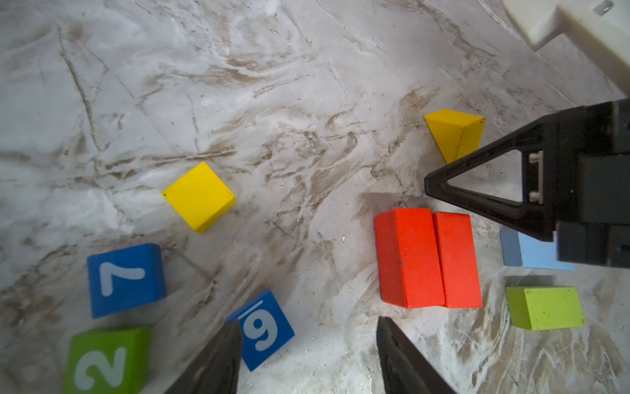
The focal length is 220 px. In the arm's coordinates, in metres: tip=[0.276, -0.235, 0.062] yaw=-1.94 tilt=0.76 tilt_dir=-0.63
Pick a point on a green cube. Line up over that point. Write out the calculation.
Green cube: at (108, 355)
Going straight down, the gripper lands at: (288, 313)
Offset right in the picture ≈ -0.092 m
Offset up in the picture ≈ -0.012 m
Picture right, in the arm's axes = (cos(yaw), sin(yaw)) = (cos(-1.94), sin(-1.94)) = (-0.361, -0.933)
Picture up, in the arm's axes = (-sin(yaw), cos(yaw)) = (0.933, -0.361)
Move = offset right * picture right + offset up * picture up = -0.092 * (-0.361, -0.933) + (-0.012) * (0.933, -0.361) = (0.022, 0.090) m
Target = tip + move = (0.276, -0.235) + (0.022, 0.090) = (0.298, -0.145) m
Distance to move = sqrt(0.022^2 + 0.090^2) = 0.093 m
Lined up before moving (within 0.02 m)? 0.093 >= 0.02, so no
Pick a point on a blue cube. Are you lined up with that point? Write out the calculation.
Blue cube: at (125, 274)
Going straight down, the gripper lands at: (288, 313)
Offset right in the picture ≈ -0.091 m
Offset up in the picture ≈ 0.024 m
Picture right, in the arm's axes = (cos(yaw), sin(yaw)) = (cos(-1.94), sin(-1.94)) = (-0.361, -0.933)
Picture up, in the arm's axes = (-sin(yaw), cos(yaw)) = (0.933, -0.361)
Move = offset right * picture right + offset up * picture up = -0.091 * (-0.361, -0.933) + 0.024 * (0.933, -0.361) = (0.055, 0.076) m
Target = tip + move = (0.276, -0.235) + (0.055, 0.076) = (0.331, -0.159) m
Distance to move = sqrt(0.055^2 + 0.076^2) = 0.094 m
Lined up (within 0.02 m)? 0.094 >= 0.02, so no
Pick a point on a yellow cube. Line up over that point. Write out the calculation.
Yellow cube: at (200, 196)
Going straight down, the gripper lands at: (288, 313)
Offset right in the picture ≈ -0.059 m
Offset up in the picture ≈ 0.066 m
Picture right, in the arm's axes = (cos(yaw), sin(yaw)) = (cos(-1.94), sin(-1.94)) = (-0.361, -0.933)
Picture up, in the arm's axes = (-sin(yaw), cos(yaw)) = (0.933, -0.361)
Move = offset right * picture right + offset up * picture up = -0.059 * (-0.361, -0.933) + 0.066 * (0.933, -0.361) = (0.083, 0.031) m
Target = tip + move = (0.276, -0.235) + (0.083, 0.031) = (0.359, -0.204) m
Distance to move = sqrt(0.083^2 + 0.031^2) = 0.089 m
Lined up before moving (within 0.02 m)? 0.089 >= 0.02, so no
